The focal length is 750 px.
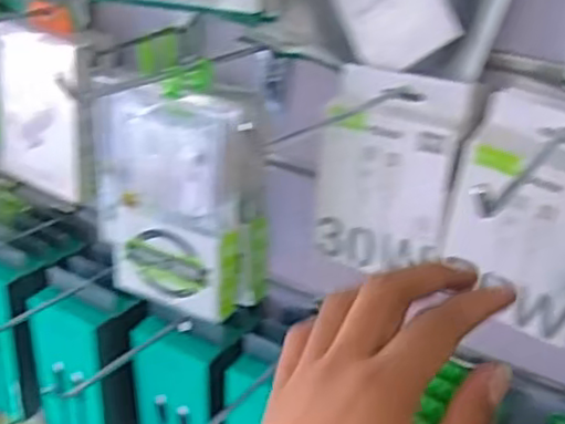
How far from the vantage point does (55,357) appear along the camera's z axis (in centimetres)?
61.9

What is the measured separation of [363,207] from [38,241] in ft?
1.10

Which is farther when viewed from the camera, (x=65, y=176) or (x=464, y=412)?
(x=65, y=176)

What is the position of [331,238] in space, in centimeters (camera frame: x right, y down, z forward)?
(3.1, 1.7, 47.6)

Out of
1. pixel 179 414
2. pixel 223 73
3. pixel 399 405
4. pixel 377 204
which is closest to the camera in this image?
pixel 399 405

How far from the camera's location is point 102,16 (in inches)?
22.57

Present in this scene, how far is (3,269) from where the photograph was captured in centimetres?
62.1

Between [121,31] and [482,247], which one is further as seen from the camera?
[121,31]

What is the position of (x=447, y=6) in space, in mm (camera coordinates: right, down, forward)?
(90, -113, 419)

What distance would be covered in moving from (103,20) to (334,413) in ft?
1.28

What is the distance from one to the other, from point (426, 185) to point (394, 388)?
16.1 cm

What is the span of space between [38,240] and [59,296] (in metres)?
0.09

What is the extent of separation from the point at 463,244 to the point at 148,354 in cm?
27.4

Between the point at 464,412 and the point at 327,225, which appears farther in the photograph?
the point at 327,225

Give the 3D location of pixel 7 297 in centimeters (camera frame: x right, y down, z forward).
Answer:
(-23.0, 7.1, 61.7)

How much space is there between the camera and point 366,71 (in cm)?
44.9

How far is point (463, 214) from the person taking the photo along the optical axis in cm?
41.8

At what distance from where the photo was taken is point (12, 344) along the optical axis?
0.65 meters

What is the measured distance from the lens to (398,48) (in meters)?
0.44

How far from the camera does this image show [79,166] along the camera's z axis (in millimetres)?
577

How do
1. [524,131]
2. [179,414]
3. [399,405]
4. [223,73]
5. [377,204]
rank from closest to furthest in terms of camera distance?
[399,405] < [524,131] < [377,204] < [223,73] < [179,414]

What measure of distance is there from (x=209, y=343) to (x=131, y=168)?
0.16 metres

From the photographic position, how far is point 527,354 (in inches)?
20.22
